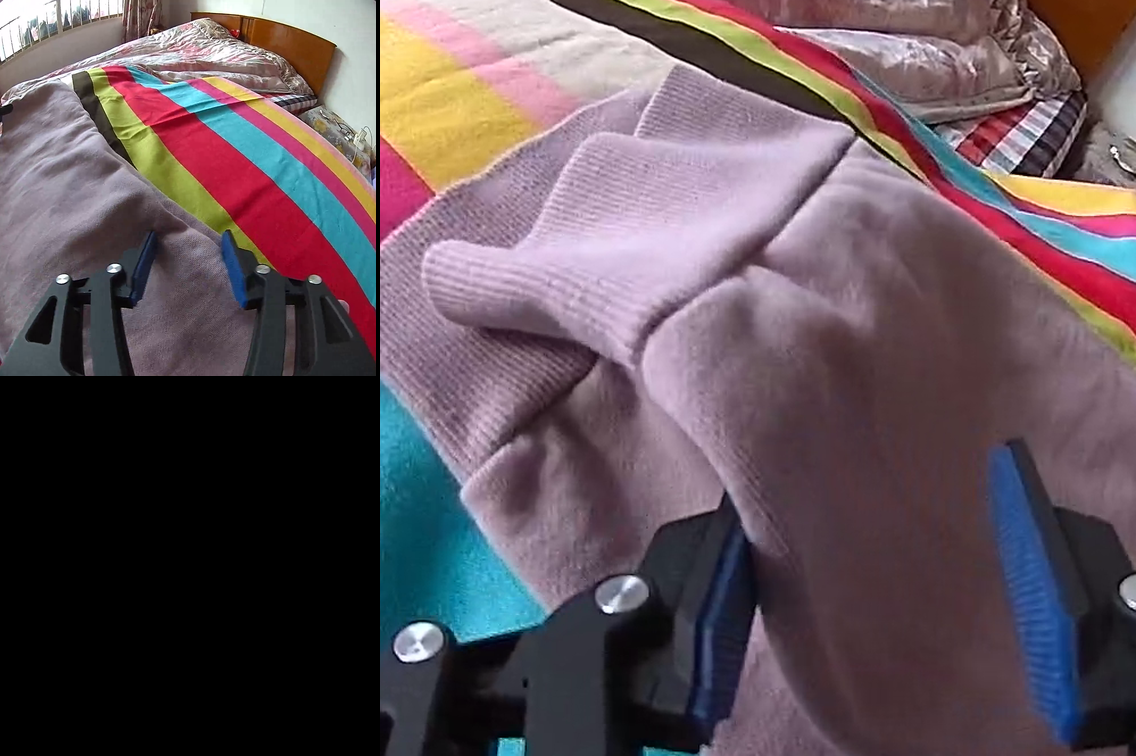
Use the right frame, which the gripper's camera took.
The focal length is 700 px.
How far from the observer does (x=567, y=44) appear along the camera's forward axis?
0.769 feet

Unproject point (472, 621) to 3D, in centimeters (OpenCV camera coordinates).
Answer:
(-5.3, 4.4, 11.5)

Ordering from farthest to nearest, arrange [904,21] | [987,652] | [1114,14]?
1. [1114,14]
2. [904,21]
3. [987,652]

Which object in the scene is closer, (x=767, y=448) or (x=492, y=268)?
(x=767, y=448)

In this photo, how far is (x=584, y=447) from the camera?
5.12 inches

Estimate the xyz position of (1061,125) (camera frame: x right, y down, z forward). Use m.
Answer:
(0.515, -0.431, 1.075)

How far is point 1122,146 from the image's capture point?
4.175 ft

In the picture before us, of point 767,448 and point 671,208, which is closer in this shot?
point 767,448

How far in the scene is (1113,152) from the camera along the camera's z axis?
1172 mm

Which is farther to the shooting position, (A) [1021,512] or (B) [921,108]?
(B) [921,108]

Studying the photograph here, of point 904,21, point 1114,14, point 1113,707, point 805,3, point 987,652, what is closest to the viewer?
point 1113,707

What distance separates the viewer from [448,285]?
0.134 m

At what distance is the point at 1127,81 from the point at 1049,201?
1.165 m

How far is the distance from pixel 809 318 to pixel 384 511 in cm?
8.8

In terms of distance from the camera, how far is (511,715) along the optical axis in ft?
0.238

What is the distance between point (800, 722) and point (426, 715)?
6.9cm

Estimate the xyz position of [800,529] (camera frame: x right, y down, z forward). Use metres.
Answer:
(0.006, 0.024, 0.108)

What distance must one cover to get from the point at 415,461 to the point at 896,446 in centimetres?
9.2

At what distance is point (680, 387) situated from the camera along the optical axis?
0.367 feet

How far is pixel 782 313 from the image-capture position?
0.402 feet

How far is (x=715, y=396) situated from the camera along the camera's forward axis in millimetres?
111

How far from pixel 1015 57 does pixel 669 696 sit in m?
1.318

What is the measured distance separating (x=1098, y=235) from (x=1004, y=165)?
53.9cm
